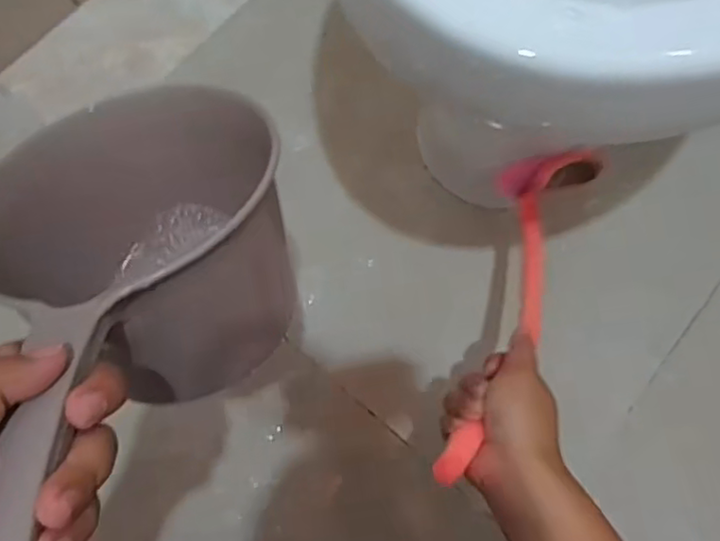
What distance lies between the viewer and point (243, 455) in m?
0.60

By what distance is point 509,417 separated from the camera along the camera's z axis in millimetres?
394

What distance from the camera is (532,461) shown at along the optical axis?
1.244ft

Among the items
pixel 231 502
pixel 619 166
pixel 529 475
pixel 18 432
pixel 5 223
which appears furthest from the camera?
pixel 619 166

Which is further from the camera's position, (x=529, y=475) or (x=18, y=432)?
(x=529, y=475)

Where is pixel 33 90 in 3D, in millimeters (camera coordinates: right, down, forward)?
(-360, -198, 709)

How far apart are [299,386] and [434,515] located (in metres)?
0.17

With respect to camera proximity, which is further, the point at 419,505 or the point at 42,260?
the point at 419,505

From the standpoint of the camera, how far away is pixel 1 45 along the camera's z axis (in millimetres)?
689

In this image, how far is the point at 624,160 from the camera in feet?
2.58

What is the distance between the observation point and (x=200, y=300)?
32.2 cm

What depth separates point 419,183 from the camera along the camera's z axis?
697 millimetres

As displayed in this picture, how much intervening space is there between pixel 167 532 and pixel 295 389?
17.1cm

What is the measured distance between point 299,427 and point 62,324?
1.275 feet

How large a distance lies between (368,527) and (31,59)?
1.993ft

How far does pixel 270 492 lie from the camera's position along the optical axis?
0.60 metres

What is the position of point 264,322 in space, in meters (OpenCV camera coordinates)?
(-0.051, 0.028, 0.345)

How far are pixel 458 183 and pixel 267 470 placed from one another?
336mm

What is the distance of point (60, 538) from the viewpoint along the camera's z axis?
0.20 m

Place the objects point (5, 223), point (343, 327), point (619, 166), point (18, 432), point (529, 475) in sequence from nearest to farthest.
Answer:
point (18, 432) < point (5, 223) < point (529, 475) < point (343, 327) < point (619, 166)

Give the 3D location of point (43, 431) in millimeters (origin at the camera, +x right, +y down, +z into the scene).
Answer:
(-103, 53, 210)

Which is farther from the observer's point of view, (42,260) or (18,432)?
(42,260)

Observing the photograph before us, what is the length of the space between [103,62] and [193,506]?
1.598ft
